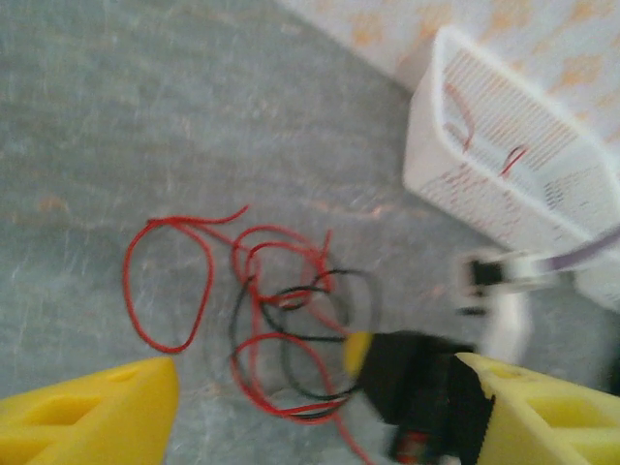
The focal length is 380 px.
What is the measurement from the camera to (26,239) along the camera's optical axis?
0.856ft

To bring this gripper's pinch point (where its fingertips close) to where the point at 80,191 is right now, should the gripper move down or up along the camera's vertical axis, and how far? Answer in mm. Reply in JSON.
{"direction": "up", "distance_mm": 67}

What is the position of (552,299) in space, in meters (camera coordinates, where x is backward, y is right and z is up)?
(-0.539, 0.353, -0.095)

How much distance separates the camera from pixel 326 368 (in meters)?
0.33

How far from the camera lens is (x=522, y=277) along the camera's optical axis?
207 millimetres

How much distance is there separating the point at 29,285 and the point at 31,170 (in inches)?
3.57

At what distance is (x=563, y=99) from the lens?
22.77 inches

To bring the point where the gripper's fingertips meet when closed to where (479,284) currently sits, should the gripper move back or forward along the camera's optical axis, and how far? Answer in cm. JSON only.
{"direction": "forward", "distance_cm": 12.8}

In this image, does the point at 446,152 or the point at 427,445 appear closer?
the point at 427,445

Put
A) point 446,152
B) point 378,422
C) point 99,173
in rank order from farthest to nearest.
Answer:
point 446,152
point 378,422
point 99,173

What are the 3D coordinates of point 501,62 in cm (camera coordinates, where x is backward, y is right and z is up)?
(-55.2, 28.6, 25.0)

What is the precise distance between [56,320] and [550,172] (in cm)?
71.2

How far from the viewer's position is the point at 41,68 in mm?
322

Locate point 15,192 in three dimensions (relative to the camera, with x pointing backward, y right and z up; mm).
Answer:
(-271, -208, 30)

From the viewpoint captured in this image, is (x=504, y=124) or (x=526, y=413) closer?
(x=526, y=413)

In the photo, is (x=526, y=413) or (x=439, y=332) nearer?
(x=526, y=413)

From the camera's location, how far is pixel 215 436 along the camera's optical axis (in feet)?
0.86

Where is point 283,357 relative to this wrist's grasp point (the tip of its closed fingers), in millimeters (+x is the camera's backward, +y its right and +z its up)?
(-218, -19, -67)

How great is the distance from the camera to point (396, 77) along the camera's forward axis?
0.60 m

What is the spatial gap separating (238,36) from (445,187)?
310 millimetres

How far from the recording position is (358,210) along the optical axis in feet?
1.41

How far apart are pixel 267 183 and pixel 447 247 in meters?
0.24

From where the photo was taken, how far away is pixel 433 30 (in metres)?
0.54

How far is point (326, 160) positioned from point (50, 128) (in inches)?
10.55

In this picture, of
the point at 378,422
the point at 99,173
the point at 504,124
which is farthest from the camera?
the point at 504,124

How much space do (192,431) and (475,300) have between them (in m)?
0.20

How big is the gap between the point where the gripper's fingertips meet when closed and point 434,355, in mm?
161
